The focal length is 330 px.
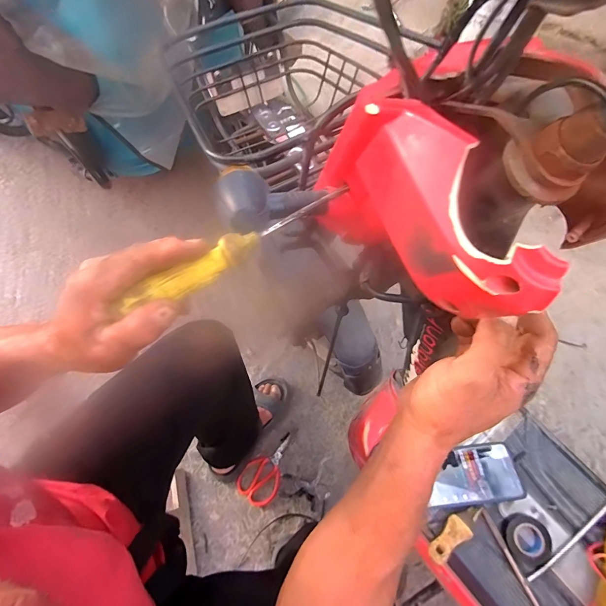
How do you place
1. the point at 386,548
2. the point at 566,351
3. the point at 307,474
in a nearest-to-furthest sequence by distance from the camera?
the point at 386,548 < the point at 307,474 < the point at 566,351

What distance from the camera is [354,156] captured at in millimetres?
230

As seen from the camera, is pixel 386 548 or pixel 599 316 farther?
pixel 599 316

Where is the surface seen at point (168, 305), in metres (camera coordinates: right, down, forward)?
(-0.094, 0.002, 0.230)

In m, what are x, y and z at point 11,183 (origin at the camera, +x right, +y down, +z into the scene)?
(-1.262, -0.517, 1.427)

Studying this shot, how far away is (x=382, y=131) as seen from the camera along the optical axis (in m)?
0.19

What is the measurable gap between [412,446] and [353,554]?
11.0 cm

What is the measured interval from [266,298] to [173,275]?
80.1 centimetres

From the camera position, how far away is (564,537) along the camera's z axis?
474 mm

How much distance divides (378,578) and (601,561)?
40.6 centimetres

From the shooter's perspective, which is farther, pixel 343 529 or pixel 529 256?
pixel 343 529

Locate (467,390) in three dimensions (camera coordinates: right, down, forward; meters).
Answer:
(0.108, 0.058, 0.216)

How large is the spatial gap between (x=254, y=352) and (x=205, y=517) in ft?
1.43

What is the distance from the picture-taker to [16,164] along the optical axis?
58.16 inches

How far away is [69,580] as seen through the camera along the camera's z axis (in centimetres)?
23.3

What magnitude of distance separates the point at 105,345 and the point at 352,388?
557 millimetres

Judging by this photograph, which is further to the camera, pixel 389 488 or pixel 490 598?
pixel 490 598

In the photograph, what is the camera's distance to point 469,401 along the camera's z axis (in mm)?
219

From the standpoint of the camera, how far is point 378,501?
259 mm

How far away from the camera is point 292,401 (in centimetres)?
93.0

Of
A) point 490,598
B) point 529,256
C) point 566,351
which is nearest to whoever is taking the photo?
point 529,256

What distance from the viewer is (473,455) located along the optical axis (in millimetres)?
513

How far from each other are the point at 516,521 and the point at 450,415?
397 millimetres
